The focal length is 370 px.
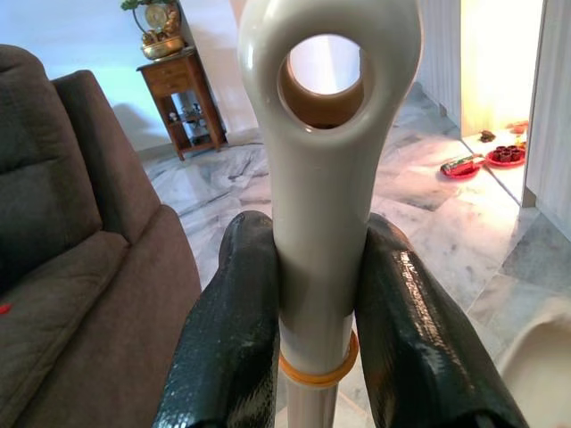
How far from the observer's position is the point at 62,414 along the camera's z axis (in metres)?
0.524

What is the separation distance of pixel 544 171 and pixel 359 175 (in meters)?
1.212

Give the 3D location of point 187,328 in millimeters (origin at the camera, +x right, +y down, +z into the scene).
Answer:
(-17, 20, 61)

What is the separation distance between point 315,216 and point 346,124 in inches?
0.72

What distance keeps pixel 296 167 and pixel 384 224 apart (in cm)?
3.5

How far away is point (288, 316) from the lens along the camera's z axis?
0.091 metres

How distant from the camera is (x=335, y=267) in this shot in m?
0.078

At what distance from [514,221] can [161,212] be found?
1057mm

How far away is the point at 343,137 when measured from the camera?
2.39 inches

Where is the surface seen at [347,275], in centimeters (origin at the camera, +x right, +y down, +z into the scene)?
(1.3, 1.4, 8.1)

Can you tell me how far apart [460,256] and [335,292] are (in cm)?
112.7

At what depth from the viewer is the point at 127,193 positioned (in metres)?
0.820

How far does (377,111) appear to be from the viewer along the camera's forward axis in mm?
61

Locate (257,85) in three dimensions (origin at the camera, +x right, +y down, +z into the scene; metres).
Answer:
(-0.005, -0.021, 0.061)

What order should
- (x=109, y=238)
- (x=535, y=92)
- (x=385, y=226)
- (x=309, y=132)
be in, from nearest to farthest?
(x=309, y=132) < (x=385, y=226) < (x=109, y=238) < (x=535, y=92)

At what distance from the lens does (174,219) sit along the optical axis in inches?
36.72

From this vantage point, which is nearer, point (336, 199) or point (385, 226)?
point (336, 199)

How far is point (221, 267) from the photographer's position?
3.04 inches

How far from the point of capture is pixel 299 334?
0.308 feet

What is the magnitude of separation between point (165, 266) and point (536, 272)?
3.134 feet

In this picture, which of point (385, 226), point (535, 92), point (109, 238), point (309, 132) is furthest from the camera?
point (535, 92)

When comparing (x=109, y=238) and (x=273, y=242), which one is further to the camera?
(x=109, y=238)
